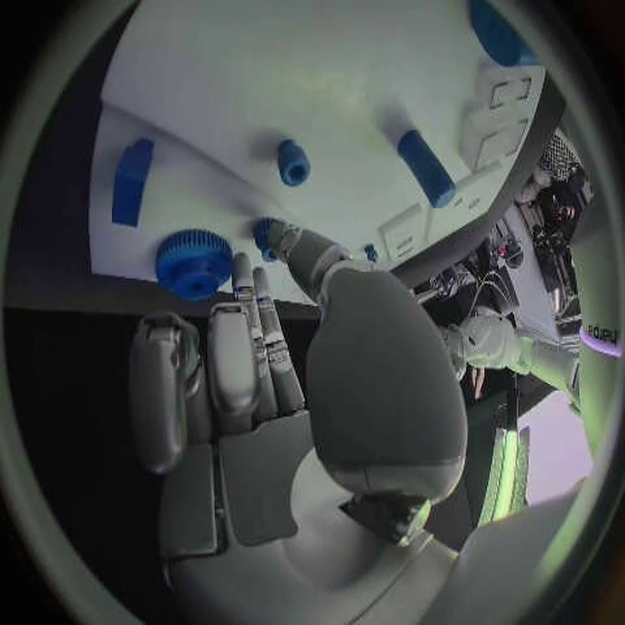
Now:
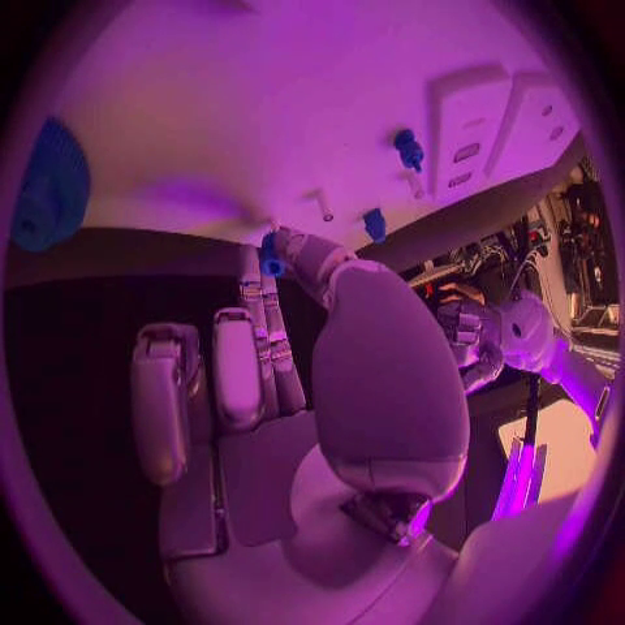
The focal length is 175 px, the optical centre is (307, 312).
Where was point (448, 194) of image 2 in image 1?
[402, 258]
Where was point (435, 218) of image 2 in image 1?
[398, 269]
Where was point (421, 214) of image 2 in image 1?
[387, 270]
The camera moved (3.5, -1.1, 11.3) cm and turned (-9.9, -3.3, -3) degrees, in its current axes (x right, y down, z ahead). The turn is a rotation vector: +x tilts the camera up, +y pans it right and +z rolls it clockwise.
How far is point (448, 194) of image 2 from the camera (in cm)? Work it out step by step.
Same point in image 1: (402, 258)
Lens distortion: too large to triangulate
Depth ~ 13.3 cm
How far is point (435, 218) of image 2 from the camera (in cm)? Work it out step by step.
Same point in image 1: (398, 269)
Lens distortion: too large to triangulate
Depth ~ 19.5 cm
